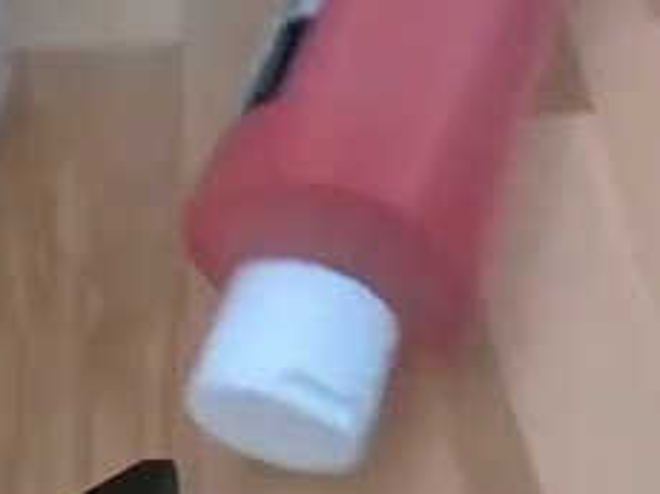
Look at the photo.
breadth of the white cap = 1 inch
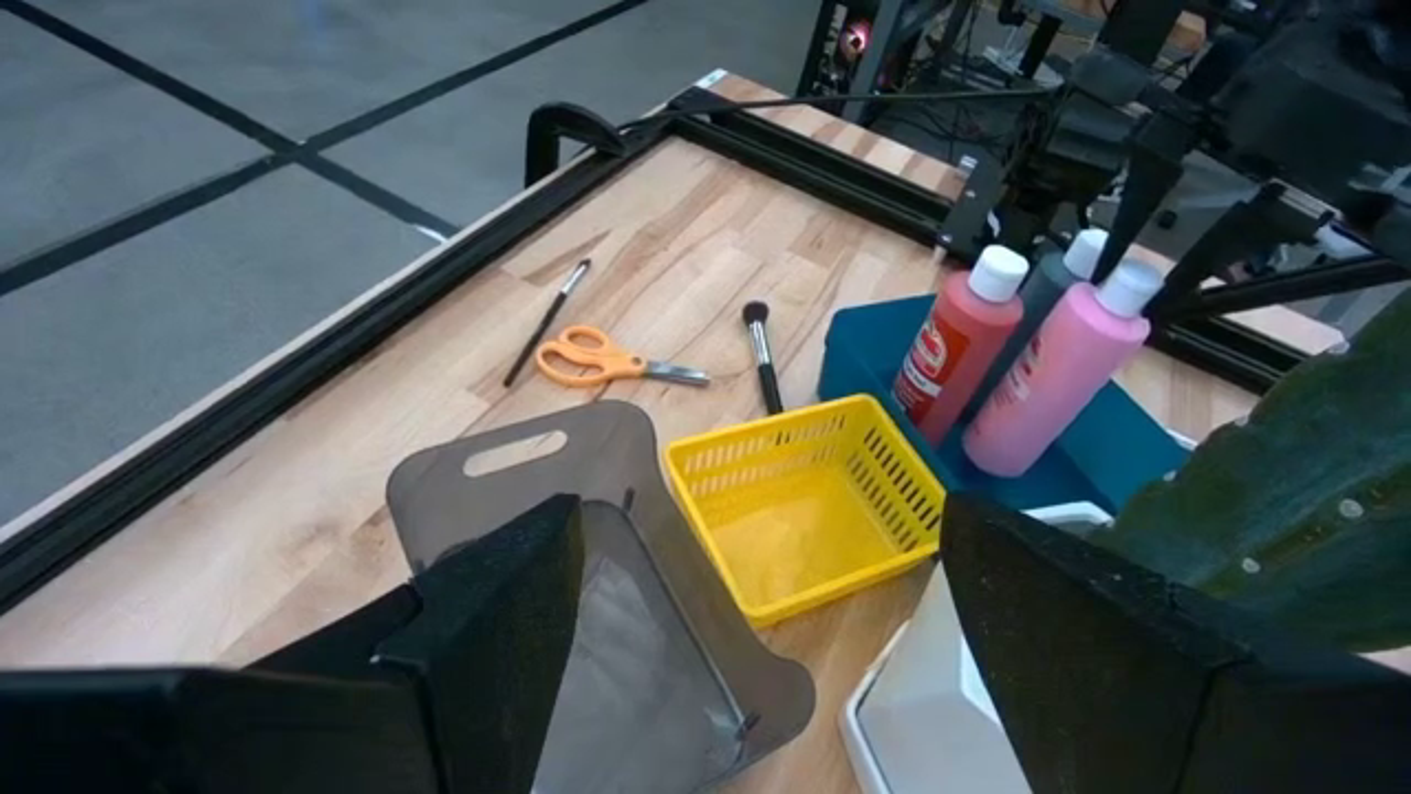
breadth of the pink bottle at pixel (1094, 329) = 2 inches
